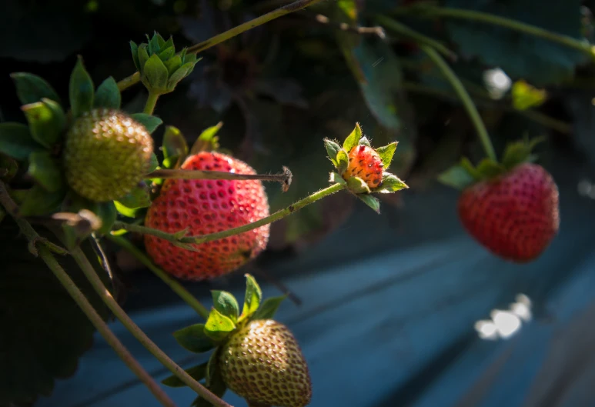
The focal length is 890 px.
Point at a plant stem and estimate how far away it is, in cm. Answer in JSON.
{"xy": [233, 230], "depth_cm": 19.8}
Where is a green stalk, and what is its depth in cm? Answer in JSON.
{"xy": [161, 275], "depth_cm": 25.1}
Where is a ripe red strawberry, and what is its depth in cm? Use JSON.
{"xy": [208, 219], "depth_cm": 24.6}
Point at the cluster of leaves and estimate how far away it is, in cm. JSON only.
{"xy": [219, 334], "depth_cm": 23.6}
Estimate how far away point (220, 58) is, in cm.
32.8
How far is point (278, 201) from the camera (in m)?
0.344
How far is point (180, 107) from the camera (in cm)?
32.2
